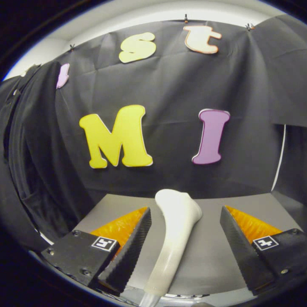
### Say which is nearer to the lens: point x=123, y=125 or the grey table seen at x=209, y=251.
The grey table seen at x=209, y=251

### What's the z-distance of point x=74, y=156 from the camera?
692 mm

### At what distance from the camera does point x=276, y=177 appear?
502 mm

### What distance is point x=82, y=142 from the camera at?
658 mm

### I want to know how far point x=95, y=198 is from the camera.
747 mm

